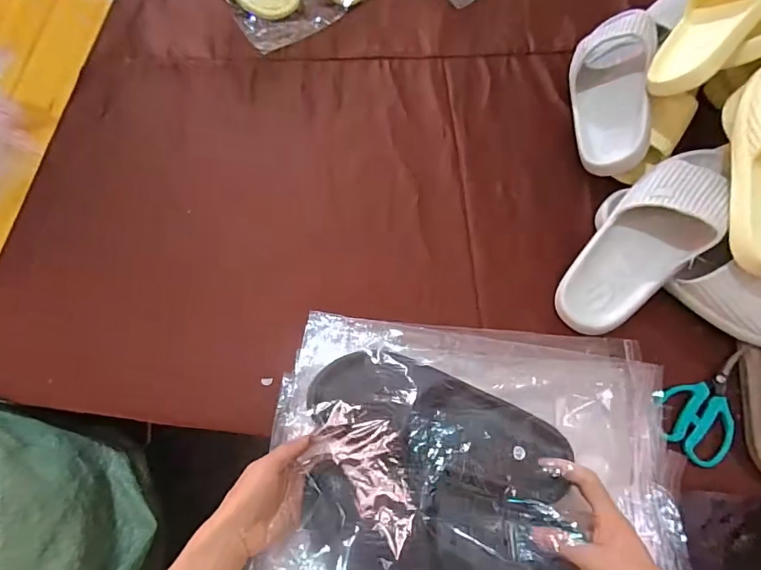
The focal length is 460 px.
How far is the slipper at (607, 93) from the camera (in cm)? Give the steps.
Edge pixels: (630, 10), (616, 179)
Real size across the view: about 22.7 cm
Size in the image = sqrt((630 - 616)^2 + (179 - 10)^2) = 170 px
Distance from the camera = focal length * real size / size in the image = 460 * 22.7 / 170 = 61.4 cm
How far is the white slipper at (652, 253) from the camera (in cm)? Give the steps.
Edge pixels: (557, 314), (726, 171)
Real size across the view: about 25.8 cm
Size in the image = sqrt((726 - 557)^2 + (314 - 171)^2) = 221 px
Distance from the camera = focal length * real size / size in the image = 460 * 25.8 / 221 = 53.7 cm
